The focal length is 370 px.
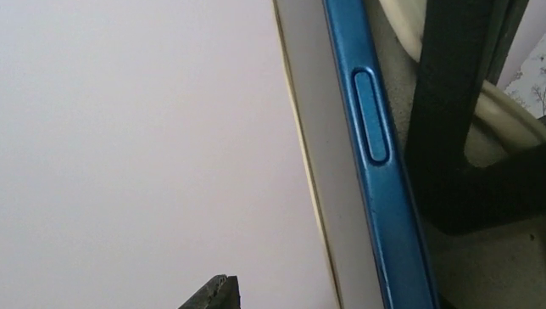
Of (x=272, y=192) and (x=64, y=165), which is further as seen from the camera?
(x=272, y=192)

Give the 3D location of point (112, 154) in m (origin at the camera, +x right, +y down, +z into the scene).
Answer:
(-0.130, 0.000, 0.312)

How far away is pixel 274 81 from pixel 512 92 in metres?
0.264

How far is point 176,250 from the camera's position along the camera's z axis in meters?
0.345

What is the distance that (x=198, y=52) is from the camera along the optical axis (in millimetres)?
311

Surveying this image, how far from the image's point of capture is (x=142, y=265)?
1.117 ft

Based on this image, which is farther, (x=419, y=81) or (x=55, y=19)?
(x=55, y=19)

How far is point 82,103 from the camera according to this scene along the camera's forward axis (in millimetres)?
298

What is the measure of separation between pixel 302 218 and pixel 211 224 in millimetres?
90

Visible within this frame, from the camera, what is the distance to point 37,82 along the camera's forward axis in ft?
0.941

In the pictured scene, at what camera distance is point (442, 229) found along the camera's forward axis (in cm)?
6.8

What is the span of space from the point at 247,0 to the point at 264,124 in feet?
0.346

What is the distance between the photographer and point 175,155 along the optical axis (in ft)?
1.068

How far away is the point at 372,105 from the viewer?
0.061m

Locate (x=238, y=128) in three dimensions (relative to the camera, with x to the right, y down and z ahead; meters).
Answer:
(-0.030, -0.023, 0.334)

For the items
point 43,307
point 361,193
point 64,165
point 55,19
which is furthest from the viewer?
point 43,307

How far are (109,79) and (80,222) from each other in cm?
12.1

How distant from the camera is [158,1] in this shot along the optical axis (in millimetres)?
295

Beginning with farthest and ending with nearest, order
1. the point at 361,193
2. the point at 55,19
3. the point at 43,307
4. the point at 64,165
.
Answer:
the point at 43,307 → the point at 64,165 → the point at 55,19 → the point at 361,193

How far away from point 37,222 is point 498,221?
34.1 centimetres

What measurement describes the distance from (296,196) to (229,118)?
0.334 feet

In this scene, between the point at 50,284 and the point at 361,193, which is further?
the point at 50,284

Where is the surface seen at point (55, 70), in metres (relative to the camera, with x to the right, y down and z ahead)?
(-0.160, -0.062, 0.288)
